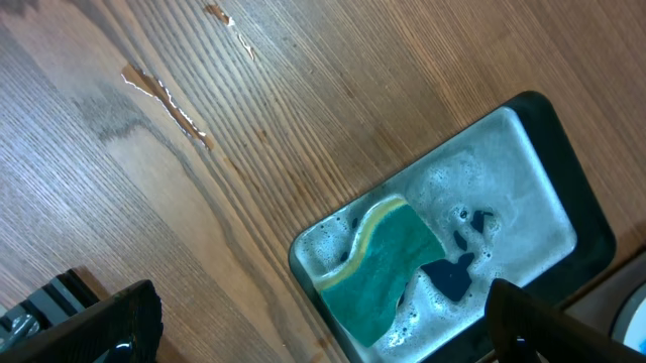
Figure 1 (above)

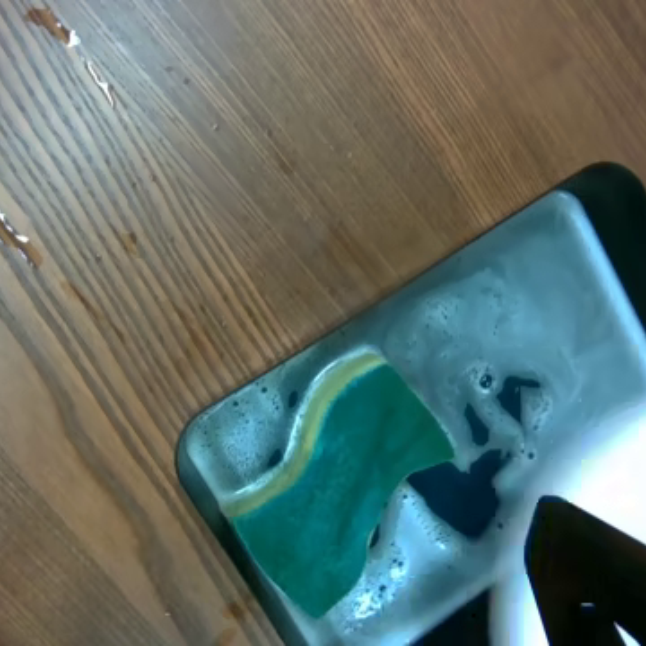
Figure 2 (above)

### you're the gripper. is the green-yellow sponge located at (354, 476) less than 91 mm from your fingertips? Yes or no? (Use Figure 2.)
No.

